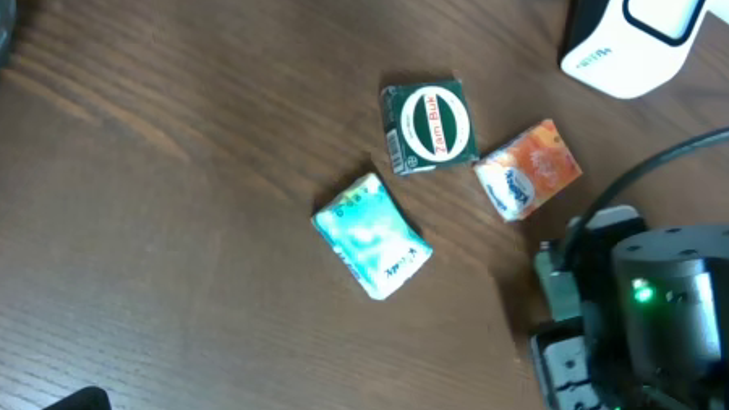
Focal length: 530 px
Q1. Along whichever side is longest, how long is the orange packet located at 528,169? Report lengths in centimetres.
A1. 7.7

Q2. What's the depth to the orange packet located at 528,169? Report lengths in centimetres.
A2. 41.4

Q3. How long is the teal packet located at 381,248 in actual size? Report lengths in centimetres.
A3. 7.6

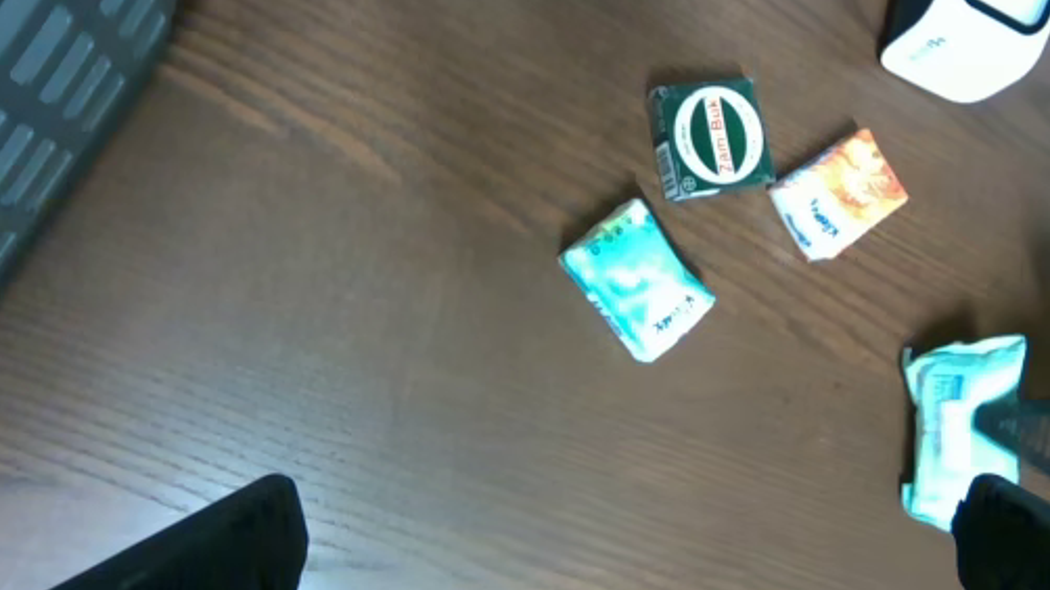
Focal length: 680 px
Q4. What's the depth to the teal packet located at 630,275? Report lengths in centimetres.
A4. 36.0

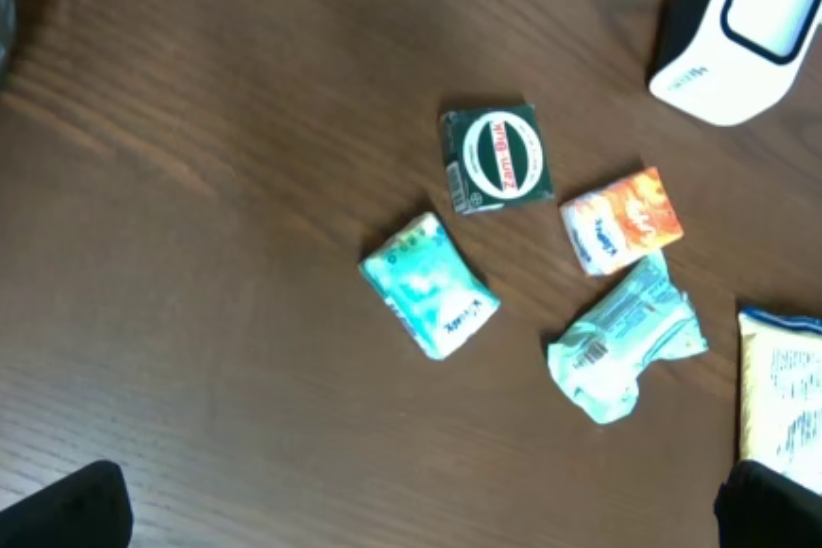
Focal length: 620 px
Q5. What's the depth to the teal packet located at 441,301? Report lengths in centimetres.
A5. 36.0

